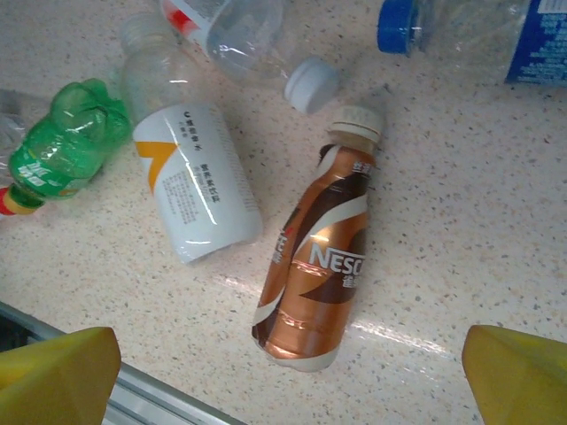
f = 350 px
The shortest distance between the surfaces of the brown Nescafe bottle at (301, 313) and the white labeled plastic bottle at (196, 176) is 0.019 meters.
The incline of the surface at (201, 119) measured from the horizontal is 64 degrees.
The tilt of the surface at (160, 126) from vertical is 72 degrees.
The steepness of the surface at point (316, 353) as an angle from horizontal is 40 degrees.
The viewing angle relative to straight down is 24 degrees.
